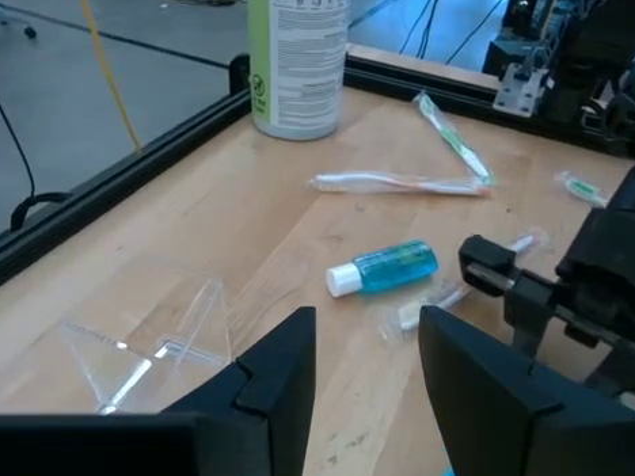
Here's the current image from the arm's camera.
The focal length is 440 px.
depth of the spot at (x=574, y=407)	58 millimetres
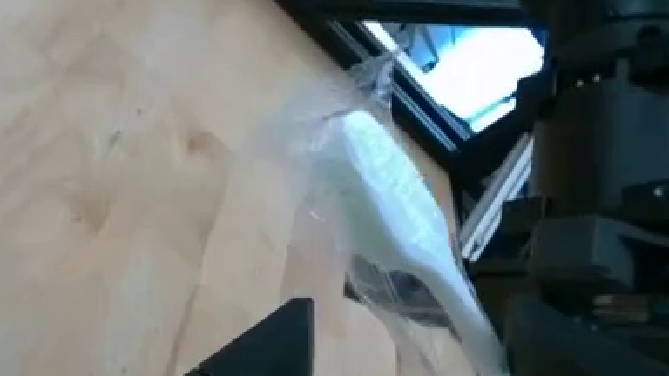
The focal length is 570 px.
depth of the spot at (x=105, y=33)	294 millimetres
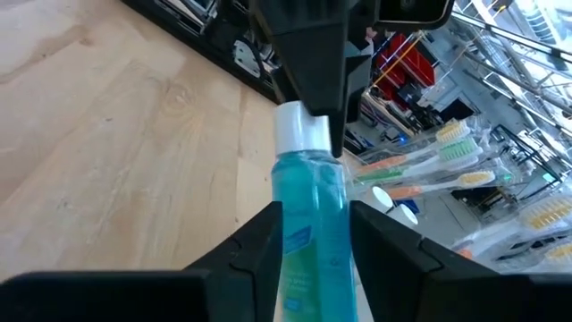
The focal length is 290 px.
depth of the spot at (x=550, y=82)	4275 millimetres
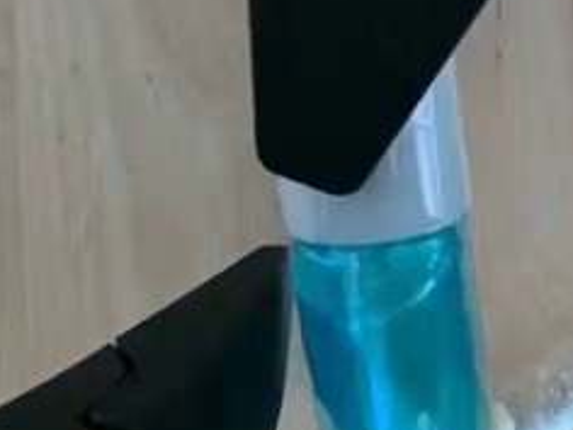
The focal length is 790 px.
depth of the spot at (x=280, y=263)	102 millimetres
